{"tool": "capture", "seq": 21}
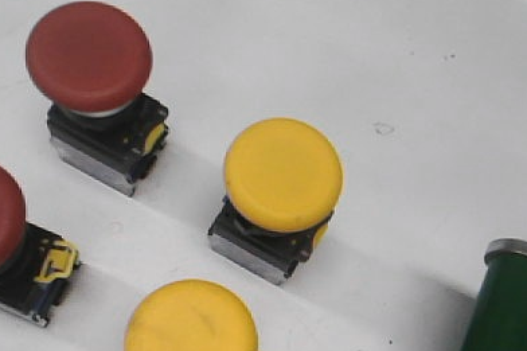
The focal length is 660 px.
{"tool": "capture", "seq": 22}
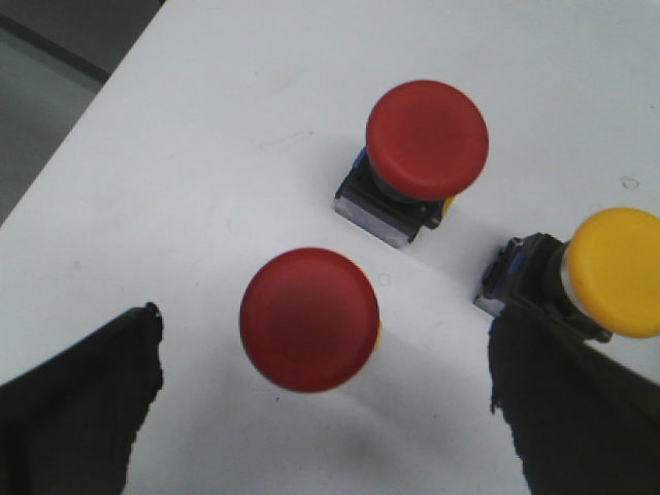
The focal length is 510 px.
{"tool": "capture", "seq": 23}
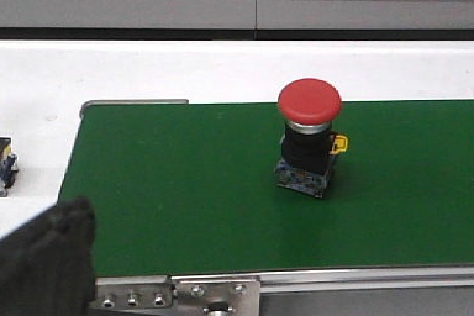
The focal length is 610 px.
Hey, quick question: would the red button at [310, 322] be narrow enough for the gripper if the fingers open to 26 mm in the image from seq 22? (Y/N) N.
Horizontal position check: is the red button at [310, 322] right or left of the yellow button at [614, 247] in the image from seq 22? Left.
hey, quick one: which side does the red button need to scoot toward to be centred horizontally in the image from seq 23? Left.
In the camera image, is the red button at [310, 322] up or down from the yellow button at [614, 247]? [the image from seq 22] Down.
